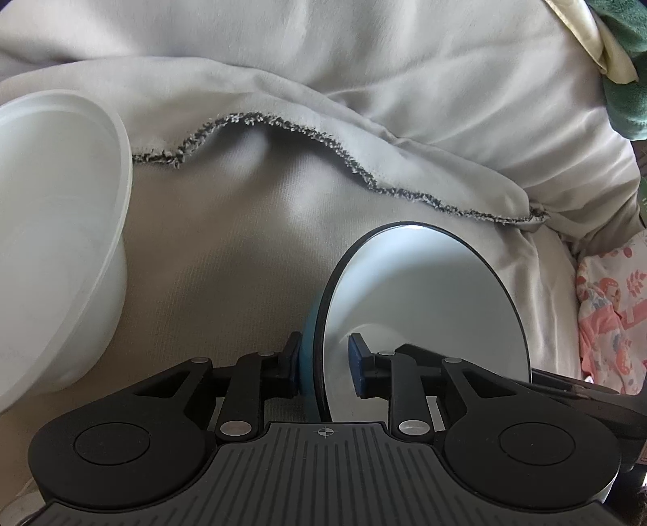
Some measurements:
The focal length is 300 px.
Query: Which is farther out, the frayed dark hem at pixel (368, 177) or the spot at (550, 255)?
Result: The spot at (550, 255) is further away.
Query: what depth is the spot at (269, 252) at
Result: Roughly 7.1 inches from the viewpoint.
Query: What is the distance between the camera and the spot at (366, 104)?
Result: It's roughly 10.7 inches from the lens.
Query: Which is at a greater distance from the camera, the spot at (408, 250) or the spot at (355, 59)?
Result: That would be the spot at (355, 59).
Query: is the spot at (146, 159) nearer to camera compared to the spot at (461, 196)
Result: Yes.
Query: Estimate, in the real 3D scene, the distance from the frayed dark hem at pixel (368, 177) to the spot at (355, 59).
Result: It's about 4.5 inches.
